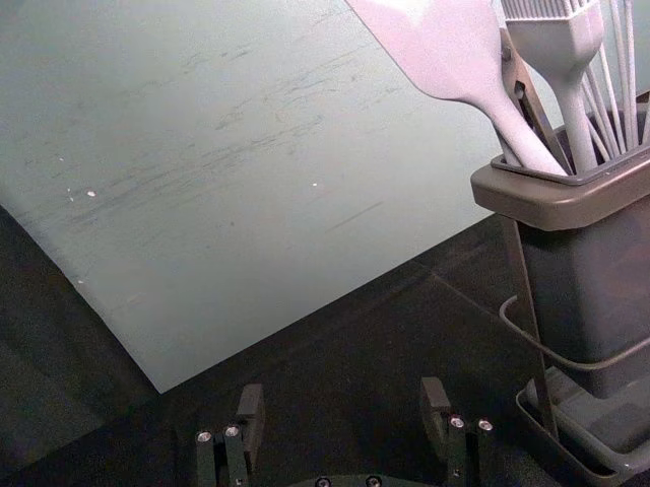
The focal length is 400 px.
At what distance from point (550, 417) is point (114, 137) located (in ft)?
2.04

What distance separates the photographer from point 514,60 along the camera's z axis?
165 millimetres

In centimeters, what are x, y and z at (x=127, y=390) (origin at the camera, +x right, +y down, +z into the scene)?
(-32.4, 24.9, 64.6)

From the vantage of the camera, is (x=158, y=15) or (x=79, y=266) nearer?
(x=158, y=15)

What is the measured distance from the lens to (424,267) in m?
0.43

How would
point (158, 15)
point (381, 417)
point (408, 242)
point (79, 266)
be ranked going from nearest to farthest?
point (381, 417) → point (158, 15) → point (79, 266) → point (408, 242)

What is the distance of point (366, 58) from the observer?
0.67 metres

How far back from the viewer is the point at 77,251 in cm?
61.6

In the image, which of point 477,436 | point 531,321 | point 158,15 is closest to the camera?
point 477,436

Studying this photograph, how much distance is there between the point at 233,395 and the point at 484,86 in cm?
33.2

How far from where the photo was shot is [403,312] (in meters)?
0.38

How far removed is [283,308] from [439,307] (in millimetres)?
434

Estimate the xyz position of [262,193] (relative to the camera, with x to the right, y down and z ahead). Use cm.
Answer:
(-10.9, -7.5, 68.1)

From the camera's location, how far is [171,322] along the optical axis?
2.289 feet

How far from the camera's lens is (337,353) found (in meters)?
0.37

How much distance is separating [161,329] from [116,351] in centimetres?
7.9

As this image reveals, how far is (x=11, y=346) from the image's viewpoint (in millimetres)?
537

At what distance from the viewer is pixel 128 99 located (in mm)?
578

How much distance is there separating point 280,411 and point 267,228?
406mm

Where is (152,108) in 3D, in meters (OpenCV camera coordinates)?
(-0.258, -0.192, 0.591)

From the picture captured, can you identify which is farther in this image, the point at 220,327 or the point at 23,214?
the point at 220,327

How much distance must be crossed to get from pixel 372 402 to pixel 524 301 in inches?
6.32
